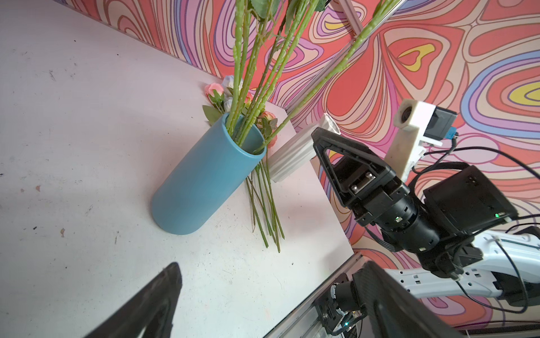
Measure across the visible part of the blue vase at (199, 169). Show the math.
Physical size ≈ 7.9 cm
Opposite edges: (184, 156), (229, 195)
Size in the image = sqrt((229 - 184)^2 + (195 - 156)^2) = 60 px
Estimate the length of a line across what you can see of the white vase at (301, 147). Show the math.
Physical size ≈ 7.5 cm
Opposite edges: (293, 137), (310, 159)
Size in the image = sqrt((310 - 293)^2 + (159 - 137)^2) = 28 px
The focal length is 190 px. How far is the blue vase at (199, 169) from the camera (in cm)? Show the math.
Depth = focal length * physical size / size in the image = 190 * 7.9 / 60 = 25.0 cm
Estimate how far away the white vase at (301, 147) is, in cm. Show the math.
Depth = focal length * physical size / size in the image = 190 * 7.5 / 28 = 50.9 cm
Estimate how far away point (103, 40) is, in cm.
42.8
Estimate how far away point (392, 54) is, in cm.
73.3
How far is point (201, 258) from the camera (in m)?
0.34
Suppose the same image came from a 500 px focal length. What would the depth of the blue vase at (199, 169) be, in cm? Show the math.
Depth = focal length * physical size / size in the image = 500 * 7.9 / 60 = 65.8 cm
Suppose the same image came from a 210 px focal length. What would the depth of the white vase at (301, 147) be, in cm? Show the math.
Depth = focal length * physical size / size in the image = 210 * 7.5 / 28 = 56.2 cm
